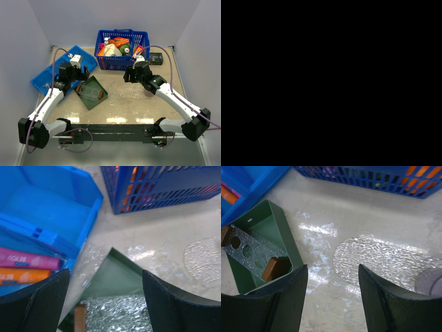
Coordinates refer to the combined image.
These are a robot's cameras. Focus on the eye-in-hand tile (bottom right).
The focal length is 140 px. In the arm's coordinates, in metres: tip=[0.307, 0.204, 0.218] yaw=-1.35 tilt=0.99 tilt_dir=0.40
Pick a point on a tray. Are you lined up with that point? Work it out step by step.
Tray: pixel (282, 230)
Spot straight below the gripper: (355, 265)
Offset right in the picture ≈ -0.181 m
Offset up in the picture ≈ 0.091 m
Picture right, in the arm's axes = (cos(yaw), sin(yaw)) = (cos(-1.35), sin(-1.35)) = (0.219, -0.976)
Picture up, in the arm's axes = (-sin(yaw), cos(yaw)) = (0.976, 0.219)
Move = offset right × picture right + offset up × picture up = -0.181 × (0.219, -0.976) + 0.091 × (0.976, 0.219) = (0.049, 0.197) m
Target = tip + move = (0.307, 0.204) + (0.049, 0.197) = (0.356, 0.401) m
Distance to move = √(0.049² + 0.197²) = 0.203 m
Lined up (within 0.02 m)? 0.203 ≥ 0.02, so no
